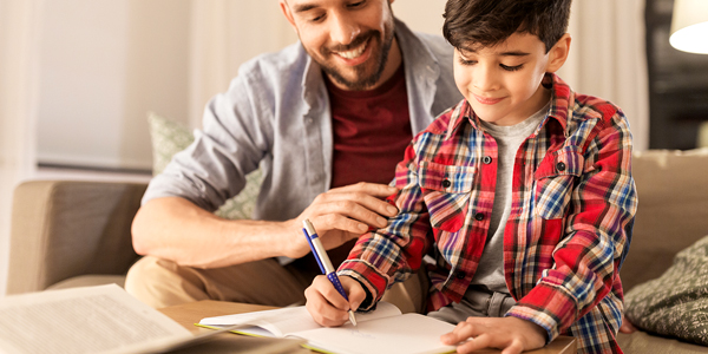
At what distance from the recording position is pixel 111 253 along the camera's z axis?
1.65m

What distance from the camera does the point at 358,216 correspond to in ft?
3.18

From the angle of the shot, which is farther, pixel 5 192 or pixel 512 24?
pixel 5 192

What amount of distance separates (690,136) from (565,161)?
6.47ft

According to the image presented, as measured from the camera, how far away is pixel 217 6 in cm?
297

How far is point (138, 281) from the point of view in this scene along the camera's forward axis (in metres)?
1.21

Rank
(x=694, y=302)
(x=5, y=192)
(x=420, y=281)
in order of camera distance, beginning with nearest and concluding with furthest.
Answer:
(x=694, y=302)
(x=420, y=281)
(x=5, y=192)

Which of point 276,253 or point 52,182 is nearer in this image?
point 276,253

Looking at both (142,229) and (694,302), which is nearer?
(694,302)

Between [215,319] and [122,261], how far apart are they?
3.39ft

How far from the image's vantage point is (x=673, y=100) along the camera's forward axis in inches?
97.8

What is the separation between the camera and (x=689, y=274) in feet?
3.66

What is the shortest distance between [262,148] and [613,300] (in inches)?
35.7

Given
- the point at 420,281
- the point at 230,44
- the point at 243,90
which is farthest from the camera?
the point at 230,44

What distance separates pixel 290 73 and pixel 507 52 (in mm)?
766

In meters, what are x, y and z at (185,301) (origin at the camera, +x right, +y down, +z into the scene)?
(-0.35, 0.26, 1.18)

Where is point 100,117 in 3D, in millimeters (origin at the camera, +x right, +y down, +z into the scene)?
(-1173, -276, 2619)

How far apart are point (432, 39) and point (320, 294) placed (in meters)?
0.95

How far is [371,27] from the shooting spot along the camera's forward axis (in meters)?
1.30

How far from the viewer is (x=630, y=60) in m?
2.41

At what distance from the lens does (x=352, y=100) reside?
143 cm

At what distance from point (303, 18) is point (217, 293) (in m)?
0.65

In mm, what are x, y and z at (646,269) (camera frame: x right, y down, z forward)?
(706, 224, 1366)
